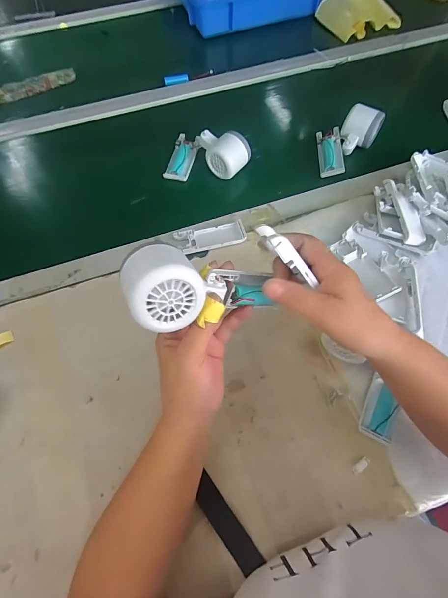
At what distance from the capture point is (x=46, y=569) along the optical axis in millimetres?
336

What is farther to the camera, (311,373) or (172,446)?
(311,373)

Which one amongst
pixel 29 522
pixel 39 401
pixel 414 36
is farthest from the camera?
pixel 414 36

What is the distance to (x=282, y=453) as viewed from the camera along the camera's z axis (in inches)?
14.99

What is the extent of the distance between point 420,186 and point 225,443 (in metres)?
0.446

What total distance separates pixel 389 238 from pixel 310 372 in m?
0.222

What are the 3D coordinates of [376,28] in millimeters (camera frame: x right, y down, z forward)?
(342, -606, 732)

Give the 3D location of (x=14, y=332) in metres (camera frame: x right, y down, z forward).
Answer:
(-0.286, 0.046, 0.445)

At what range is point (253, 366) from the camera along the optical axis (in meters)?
0.417

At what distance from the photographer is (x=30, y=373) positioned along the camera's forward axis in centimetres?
42.7

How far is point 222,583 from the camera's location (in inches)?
13.04

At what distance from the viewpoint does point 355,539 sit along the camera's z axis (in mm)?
258

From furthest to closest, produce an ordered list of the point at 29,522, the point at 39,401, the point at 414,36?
1. the point at 414,36
2. the point at 39,401
3. the point at 29,522

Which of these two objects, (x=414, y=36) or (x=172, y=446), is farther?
(x=414, y=36)

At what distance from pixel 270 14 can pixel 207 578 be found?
3.268ft

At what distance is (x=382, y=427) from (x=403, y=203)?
0.302 m

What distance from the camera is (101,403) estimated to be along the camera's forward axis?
407 millimetres

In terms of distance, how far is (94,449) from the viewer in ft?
1.262

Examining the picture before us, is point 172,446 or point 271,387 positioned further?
point 271,387

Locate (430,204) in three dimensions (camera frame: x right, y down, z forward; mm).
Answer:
(289, -132, 457)

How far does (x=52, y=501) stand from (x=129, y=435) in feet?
0.336

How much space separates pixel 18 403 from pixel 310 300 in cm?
38.4

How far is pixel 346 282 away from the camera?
10.26 inches
